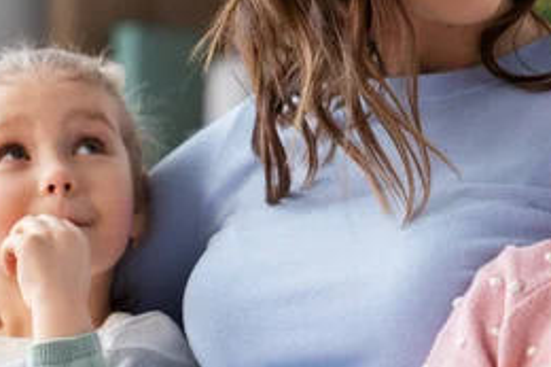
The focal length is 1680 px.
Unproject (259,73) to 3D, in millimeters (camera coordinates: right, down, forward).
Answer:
(-15, -103, 1568)

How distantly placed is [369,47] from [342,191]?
0.14 m

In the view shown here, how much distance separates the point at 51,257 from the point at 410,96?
1.12 ft

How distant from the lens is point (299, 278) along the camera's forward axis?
1446 mm

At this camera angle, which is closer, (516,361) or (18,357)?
(516,361)

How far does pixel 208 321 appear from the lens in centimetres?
150

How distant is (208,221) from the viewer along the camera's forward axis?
1.62 metres

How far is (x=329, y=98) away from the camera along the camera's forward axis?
5.02ft

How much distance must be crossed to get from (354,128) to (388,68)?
85 mm

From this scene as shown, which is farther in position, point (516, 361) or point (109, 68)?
point (109, 68)

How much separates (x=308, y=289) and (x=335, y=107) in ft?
0.62

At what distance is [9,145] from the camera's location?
5.14 ft

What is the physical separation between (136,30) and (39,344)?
71.3 inches

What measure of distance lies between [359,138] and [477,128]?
11 cm

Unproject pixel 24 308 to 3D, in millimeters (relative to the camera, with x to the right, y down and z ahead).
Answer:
(-227, 113, 1557)

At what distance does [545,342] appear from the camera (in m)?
1.24

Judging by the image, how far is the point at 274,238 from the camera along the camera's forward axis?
58.7 inches

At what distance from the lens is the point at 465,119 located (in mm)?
1480

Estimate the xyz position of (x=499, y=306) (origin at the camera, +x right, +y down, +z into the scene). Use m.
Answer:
(0.17, 0.09, 1.29)

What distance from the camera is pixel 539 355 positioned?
4.07 ft
